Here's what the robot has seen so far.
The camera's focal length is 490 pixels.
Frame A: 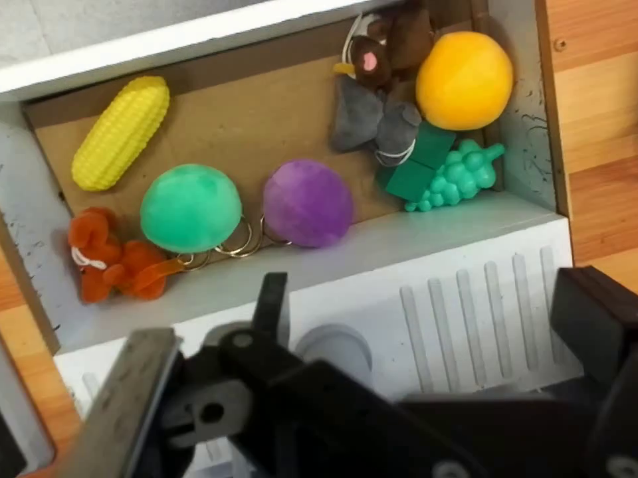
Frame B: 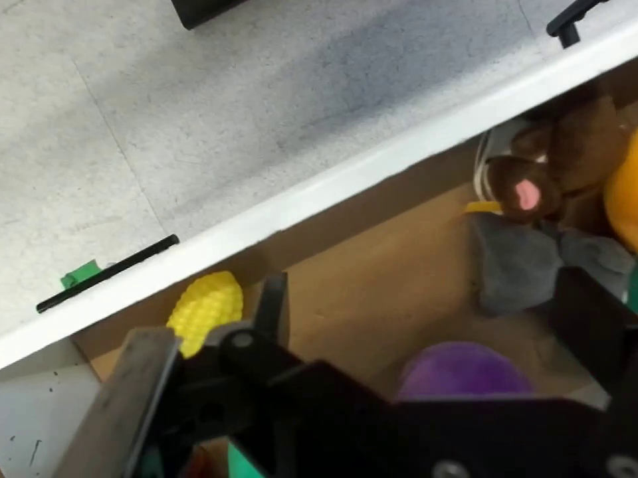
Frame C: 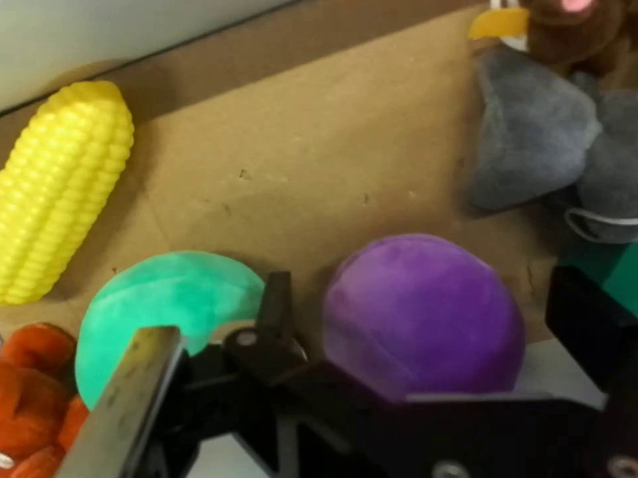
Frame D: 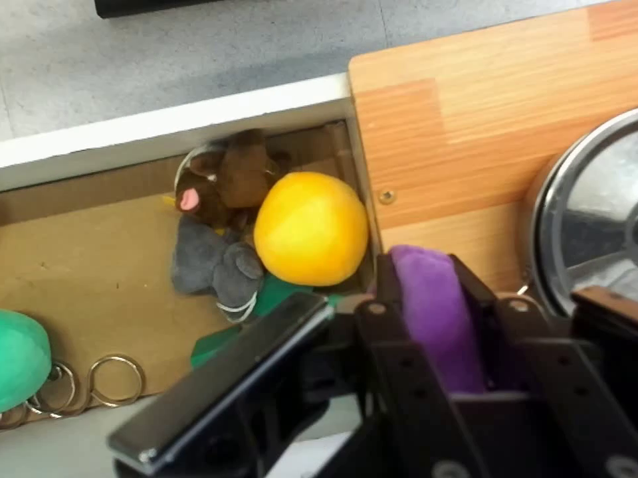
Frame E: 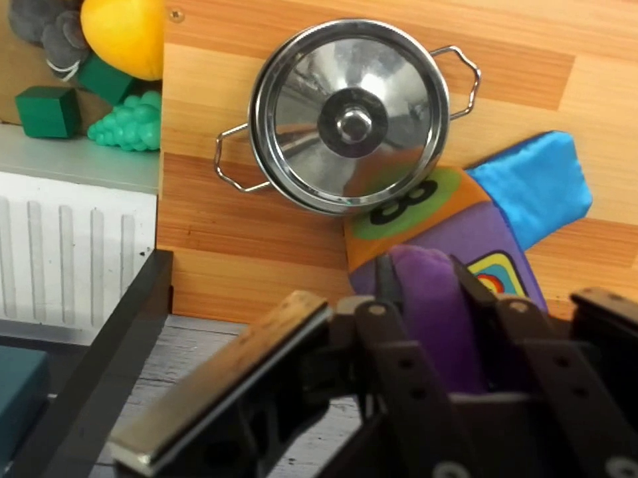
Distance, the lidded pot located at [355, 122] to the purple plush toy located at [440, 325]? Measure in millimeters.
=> 146 mm
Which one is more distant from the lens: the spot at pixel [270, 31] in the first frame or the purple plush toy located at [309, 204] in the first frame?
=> The purple plush toy located at [309, 204] in the first frame
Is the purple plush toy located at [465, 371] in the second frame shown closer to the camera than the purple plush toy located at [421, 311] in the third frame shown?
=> No
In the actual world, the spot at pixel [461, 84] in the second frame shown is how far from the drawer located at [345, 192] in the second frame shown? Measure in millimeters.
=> 621 mm
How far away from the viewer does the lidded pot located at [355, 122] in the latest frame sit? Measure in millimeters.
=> 252 mm
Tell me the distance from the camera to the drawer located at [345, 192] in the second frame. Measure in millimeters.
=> 173 mm
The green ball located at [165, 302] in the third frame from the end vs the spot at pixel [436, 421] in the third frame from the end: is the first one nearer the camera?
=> No
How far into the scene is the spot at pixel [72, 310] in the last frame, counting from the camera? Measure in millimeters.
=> 338 mm
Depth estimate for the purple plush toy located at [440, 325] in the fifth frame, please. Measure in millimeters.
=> 134 mm
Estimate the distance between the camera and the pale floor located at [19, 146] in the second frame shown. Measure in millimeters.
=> 824 mm
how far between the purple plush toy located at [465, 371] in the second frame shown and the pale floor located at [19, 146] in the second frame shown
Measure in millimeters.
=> 849 mm
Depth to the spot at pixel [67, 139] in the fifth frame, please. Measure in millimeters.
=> 383 mm
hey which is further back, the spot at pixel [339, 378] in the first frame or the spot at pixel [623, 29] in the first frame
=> The spot at pixel [623, 29] in the first frame
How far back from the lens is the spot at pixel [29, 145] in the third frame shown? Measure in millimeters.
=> 169 mm
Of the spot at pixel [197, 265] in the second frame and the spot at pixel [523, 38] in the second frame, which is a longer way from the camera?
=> The spot at pixel [523, 38] in the second frame
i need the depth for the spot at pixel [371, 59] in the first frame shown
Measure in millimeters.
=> 313 mm
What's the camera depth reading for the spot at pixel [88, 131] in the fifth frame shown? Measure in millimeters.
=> 387 mm
